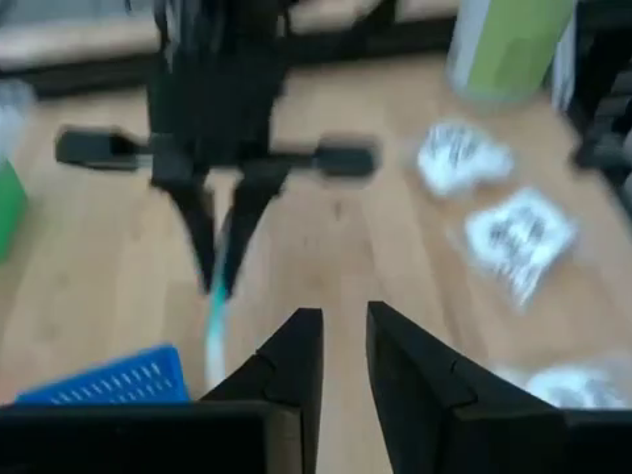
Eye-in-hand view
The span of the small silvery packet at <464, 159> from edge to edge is 8 centimeters.
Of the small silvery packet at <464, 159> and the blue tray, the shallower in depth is the blue tray.
